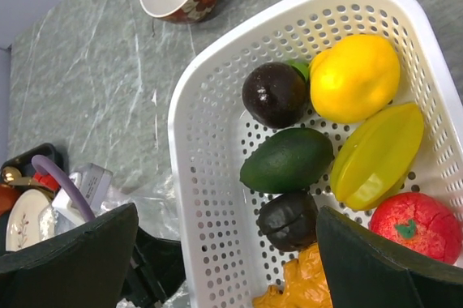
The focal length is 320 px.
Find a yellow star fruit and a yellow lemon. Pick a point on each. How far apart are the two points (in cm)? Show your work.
Yellow star fruit: pixel (375, 165), depth ≈ 24.4 cm
Yellow lemon: pixel (355, 76), depth ≈ 25.0 cm
Difference across the image ≈ 7.2 cm
Depth difference = 25.0 - 24.4 = 0.6 cm
Straight-line distance = √(difference across the image² + depth difference²) = √(7.2² + 0.6²) = 7.2 cm
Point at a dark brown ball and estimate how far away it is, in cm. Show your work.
Pixel: (274, 94)
Opposite edges: (255, 68), (297, 122)
Size in pixels = √((297 - 255)² + (122 - 68)²) = 68 px
Real size ≈ 6.6 cm
Depth = focal length · real size / size in pixels = 320 · 6.6 / 68 = 31.1 cm
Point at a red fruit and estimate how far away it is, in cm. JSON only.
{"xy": [416, 226], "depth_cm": 21.8}
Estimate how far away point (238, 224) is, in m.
0.358
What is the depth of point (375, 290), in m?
0.085
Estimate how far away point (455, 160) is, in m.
0.206
